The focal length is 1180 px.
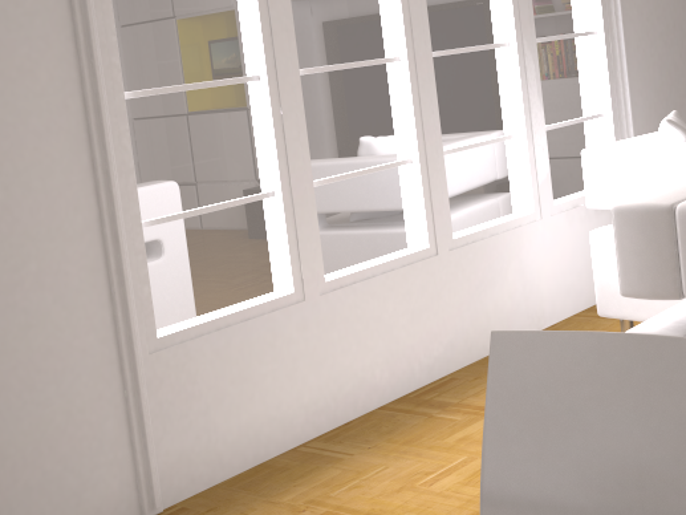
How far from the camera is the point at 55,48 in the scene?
3.39 m

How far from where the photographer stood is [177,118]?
3.81m

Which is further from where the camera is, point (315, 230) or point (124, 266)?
point (315, 230)

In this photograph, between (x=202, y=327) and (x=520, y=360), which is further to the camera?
(x=202, y=327)

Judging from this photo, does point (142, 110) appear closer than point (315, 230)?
Yes

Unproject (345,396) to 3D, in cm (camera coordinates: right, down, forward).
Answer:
(1, 51, 440)

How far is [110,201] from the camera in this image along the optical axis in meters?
3.53

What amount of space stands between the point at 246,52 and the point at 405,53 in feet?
2.79

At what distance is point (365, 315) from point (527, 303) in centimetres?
112

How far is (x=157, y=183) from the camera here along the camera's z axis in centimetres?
375

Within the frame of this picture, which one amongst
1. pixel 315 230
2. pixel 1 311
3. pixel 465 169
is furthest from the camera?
pixel 465 169

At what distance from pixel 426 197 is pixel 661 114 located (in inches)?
82.7

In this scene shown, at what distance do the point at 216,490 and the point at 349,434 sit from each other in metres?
0.60

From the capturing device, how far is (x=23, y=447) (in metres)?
3.36

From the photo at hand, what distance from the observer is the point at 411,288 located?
4.68 m

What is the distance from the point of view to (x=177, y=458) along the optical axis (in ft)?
12.4

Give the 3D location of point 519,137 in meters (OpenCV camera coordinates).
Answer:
(0.80, -0.54, 5.32)

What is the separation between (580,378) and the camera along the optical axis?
162 cm

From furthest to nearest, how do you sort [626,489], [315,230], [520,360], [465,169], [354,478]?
1. [465,169]
2. [315,230]
3. [354,478]
4. [520,360]
5. [626,489]

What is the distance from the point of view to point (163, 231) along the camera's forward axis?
3.78 m

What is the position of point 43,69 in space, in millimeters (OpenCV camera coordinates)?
(-870, -544, 3359)

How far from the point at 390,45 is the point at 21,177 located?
5.97ft

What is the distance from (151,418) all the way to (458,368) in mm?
1624
